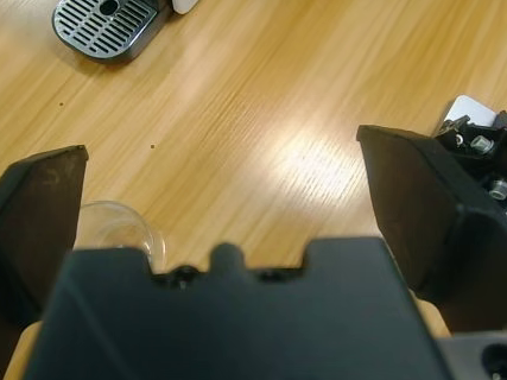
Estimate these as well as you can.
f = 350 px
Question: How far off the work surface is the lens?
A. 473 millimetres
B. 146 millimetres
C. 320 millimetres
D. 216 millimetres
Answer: C

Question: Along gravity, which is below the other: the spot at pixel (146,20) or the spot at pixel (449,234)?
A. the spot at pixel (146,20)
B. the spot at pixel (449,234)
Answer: A

